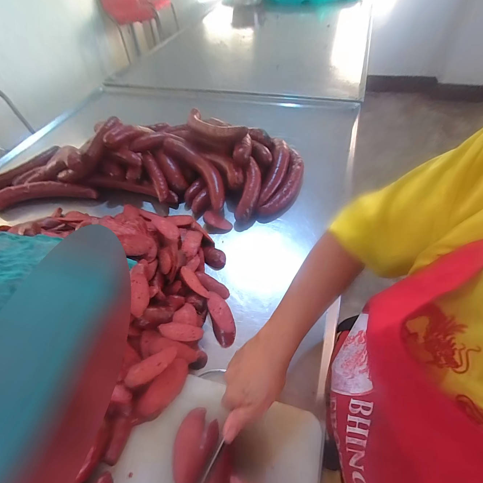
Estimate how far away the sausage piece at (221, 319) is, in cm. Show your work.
Opposite edges: (212, 291), (226, 348)
Real size ≈ 10.4 cm
Size in pixels = √((226 − 212)² + (348 − 291)²) = 59 px
Focal length ≈ 250 px
Distance = focal length × real size ÷ size in pixels = 250 × 10.4 ÷ 59 = 44.1 cm
